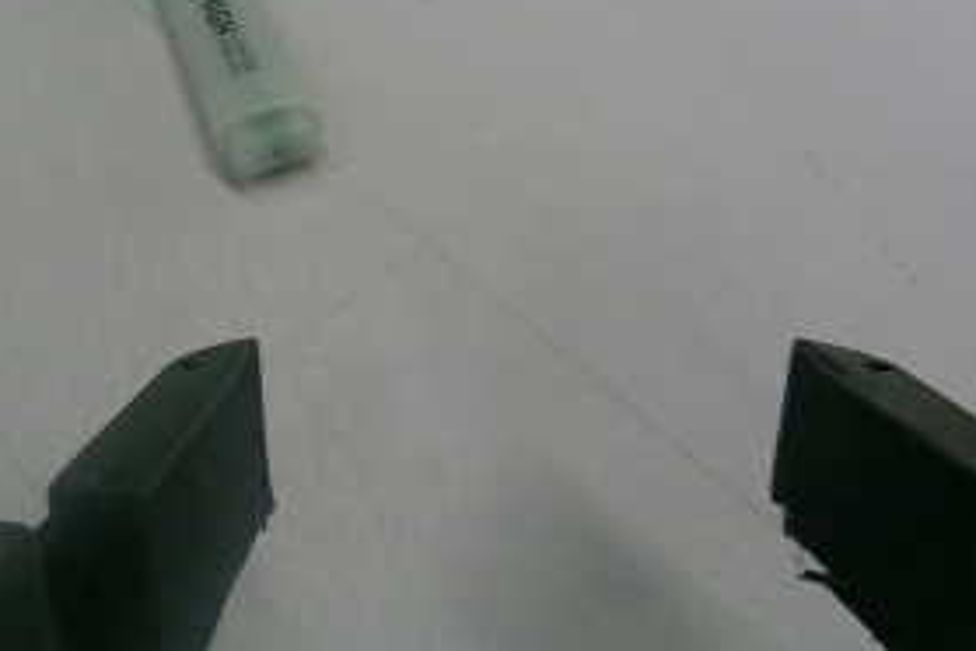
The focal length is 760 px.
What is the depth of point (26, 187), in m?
0.18
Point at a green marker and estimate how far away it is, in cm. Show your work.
Pixel: (250, 92)
Opposite edges: (182, 59), (270, 26)
Apparent size = √((270 - 182)² + (59 - 26)²) = 94 px
True size ≈ 2.4 cm
Depth = focal length · true size / apparent size = 760 · 2.4 / 94 = 19.4 cm
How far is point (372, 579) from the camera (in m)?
0.14
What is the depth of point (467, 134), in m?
0.19
